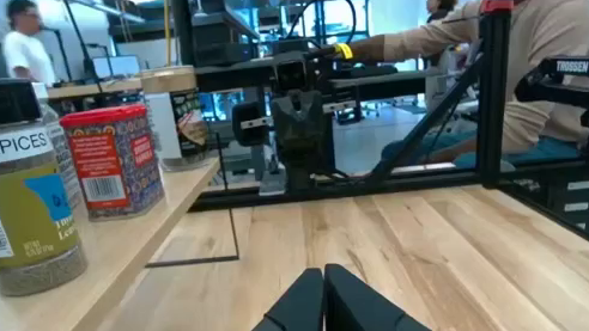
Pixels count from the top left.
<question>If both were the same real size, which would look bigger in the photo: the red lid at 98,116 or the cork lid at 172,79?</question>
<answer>The red lid</answer>
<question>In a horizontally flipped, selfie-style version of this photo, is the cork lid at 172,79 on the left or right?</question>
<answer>Right</answer>
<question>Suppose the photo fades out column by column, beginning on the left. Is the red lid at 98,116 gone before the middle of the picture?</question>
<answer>Yes</answer>
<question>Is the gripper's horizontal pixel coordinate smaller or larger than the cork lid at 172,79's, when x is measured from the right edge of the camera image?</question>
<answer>Smaller</answer>
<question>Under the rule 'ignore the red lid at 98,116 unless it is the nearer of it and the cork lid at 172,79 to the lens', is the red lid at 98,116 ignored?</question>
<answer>No</answer>
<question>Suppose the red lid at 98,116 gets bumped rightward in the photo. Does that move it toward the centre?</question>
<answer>Yes</answer>
